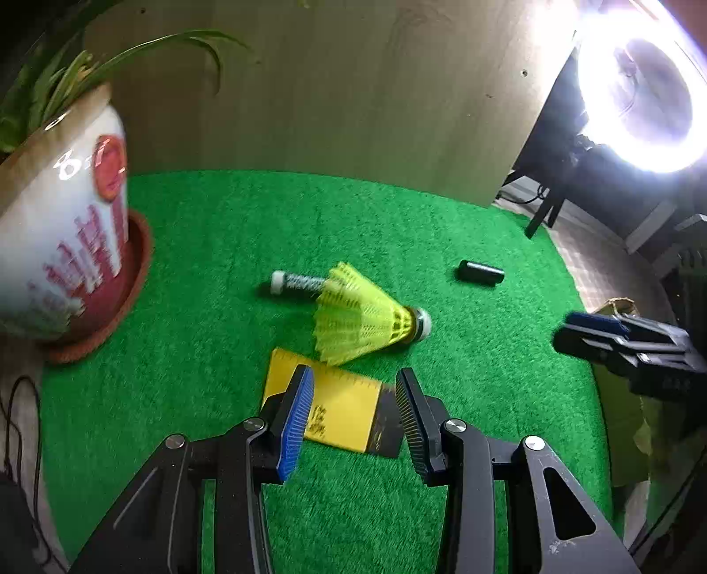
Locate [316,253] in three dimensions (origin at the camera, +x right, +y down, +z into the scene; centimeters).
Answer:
(-3.1, -3.9, 22.0)

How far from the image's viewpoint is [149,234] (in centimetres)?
17.0

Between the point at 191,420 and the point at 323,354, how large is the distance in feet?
0.312

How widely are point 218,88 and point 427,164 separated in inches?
9.71

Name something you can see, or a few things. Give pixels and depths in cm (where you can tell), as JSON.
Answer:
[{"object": "green turf mat", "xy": [212, 247], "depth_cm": 19.6}, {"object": "ring light", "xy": [641, 88]}, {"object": "white-capped tube", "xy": [292, 283], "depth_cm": 18.4}, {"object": "wooden panel", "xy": [354, 88], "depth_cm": 20.5}, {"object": "black cylinder", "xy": [480, 273], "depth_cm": 24.7}, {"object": "potted plant", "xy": [62, 230]}]

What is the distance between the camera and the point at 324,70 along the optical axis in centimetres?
18.5

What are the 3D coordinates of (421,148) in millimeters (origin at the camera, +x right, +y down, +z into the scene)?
(76, -173, 268)

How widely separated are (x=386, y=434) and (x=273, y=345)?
95 millimetres

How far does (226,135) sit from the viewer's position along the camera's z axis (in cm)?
21.7

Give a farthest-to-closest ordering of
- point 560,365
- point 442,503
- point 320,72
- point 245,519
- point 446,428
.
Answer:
point 560,365
point 320,72
point 442,503
point 446,428
point 245,519

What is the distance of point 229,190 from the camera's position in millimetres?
232

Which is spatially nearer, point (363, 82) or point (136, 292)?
point (136, 292)

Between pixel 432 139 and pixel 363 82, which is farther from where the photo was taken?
pixel 432 139

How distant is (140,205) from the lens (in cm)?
19.6

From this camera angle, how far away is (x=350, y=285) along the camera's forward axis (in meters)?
0.156

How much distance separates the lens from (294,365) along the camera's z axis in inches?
6.62

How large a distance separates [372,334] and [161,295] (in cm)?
15.6

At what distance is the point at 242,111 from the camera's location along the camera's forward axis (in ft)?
0.661
